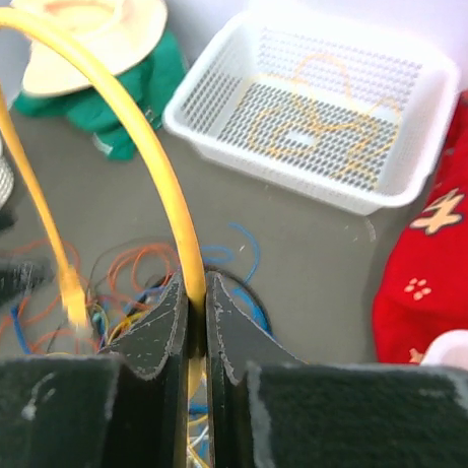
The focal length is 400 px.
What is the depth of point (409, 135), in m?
0.58
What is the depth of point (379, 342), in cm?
45.8
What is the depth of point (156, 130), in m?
0.68
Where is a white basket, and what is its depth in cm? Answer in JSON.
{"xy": [241, 108], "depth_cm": 67.9}
